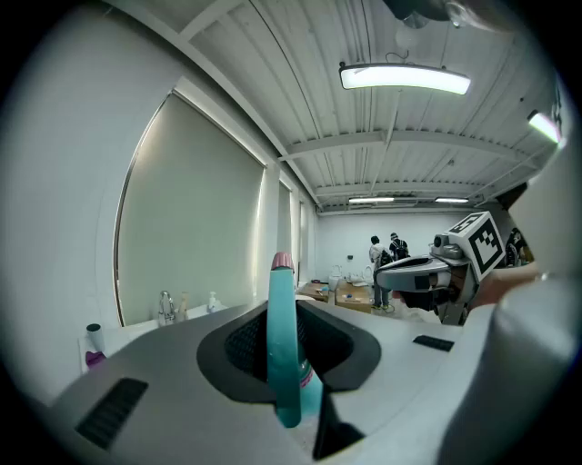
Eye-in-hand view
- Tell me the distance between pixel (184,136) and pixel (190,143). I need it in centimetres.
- 7.7 centimeters.
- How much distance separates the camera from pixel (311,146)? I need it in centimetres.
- 177.9 centimeters.
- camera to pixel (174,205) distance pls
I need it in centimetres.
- 82.0 centimeters.
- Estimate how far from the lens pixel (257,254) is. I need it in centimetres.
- 181.4 centimeters.
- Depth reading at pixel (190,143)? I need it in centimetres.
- 88.0 centimeters.
